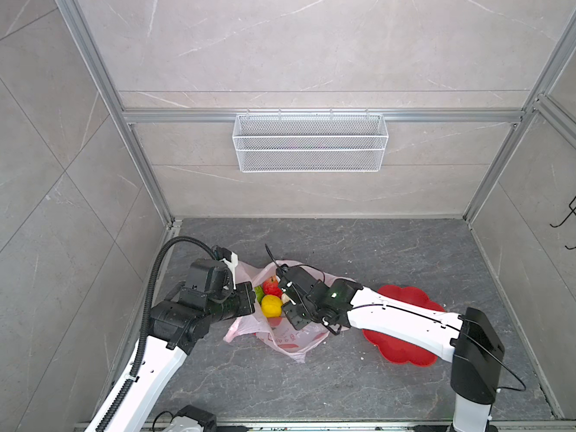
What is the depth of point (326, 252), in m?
1.129
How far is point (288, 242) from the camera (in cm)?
115.3
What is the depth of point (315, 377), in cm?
85.2
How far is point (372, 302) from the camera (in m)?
0.550
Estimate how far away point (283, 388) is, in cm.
83.4
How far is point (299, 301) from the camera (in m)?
0.639
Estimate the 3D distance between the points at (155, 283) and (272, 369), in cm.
48.5
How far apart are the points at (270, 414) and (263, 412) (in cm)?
1.6
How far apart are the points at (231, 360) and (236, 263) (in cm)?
34.7
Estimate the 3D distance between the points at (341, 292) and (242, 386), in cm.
44.7
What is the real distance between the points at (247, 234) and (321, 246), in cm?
28.5
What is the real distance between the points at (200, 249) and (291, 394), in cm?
59.4
